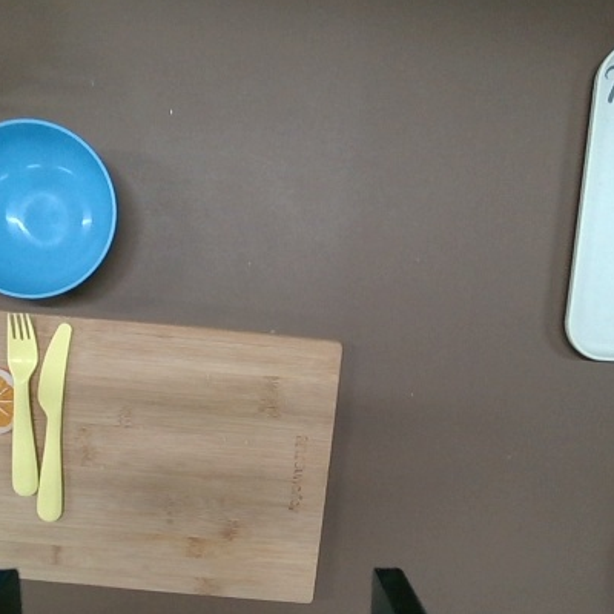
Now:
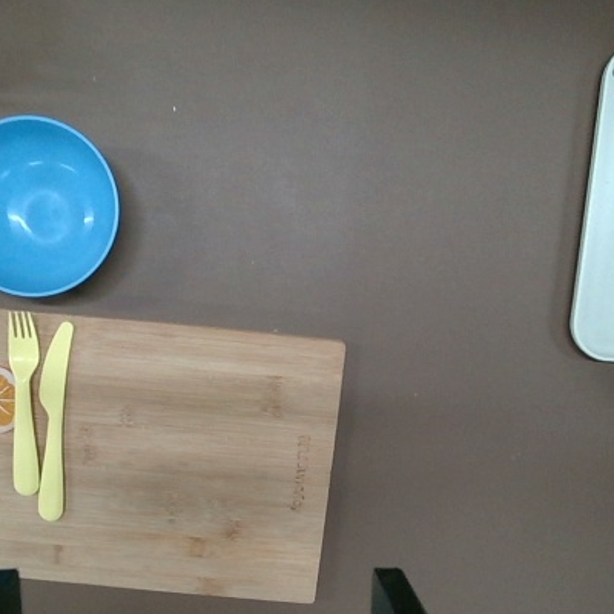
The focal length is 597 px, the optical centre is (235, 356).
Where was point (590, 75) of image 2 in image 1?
[583, 76]
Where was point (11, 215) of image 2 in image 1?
[10, 218]
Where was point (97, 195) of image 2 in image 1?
[95, 198]
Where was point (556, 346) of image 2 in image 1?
[551, 345]
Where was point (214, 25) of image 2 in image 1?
[210, 29]
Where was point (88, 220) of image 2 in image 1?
[86, 222]
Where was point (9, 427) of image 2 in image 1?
[8, 428]
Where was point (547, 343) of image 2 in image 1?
[542, 342]
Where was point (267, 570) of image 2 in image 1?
[265, 570]
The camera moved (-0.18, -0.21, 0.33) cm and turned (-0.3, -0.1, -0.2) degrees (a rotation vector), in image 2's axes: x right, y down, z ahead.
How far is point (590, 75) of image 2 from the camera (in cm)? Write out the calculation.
Match in image 1: (583, 76)
Lens distortion: small
Without the rotation = (583, 76) rotated by (0.3, 0.1, 0.2) degrees = (586, 73)
Disparity in x = 586 - 590 = -4 px, too small to triangulate
Depth by eye: about 49.2 cm
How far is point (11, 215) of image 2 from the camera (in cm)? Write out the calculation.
Match in image 1: (10, 218)
Lens distortion: small
Without the rotation = (10, 218) rotated by (0.3, 0.1, 0.2) degrees = (11, 214)
Disparity in y = 214 - 215 = -1 px, too small to triangulate
Depth by eye: about 48.0 cm
